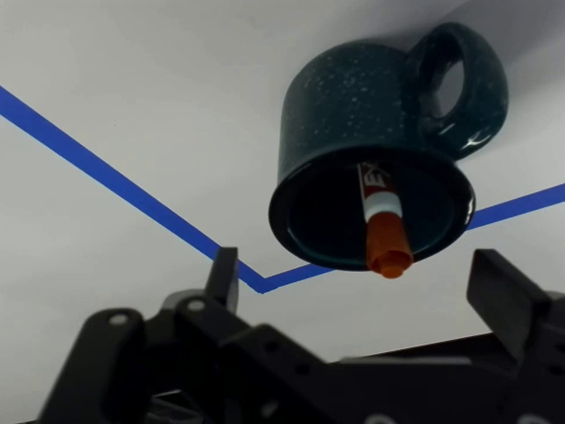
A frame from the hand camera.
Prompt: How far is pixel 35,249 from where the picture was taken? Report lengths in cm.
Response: 42.9

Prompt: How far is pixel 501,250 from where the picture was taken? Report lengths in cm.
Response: 40.9

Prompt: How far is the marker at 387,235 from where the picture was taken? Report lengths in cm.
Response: 18.9

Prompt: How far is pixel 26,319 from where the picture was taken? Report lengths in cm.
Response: 56.6

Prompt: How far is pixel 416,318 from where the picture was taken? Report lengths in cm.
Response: 52.8

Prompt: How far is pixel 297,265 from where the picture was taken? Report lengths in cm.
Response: 43.8

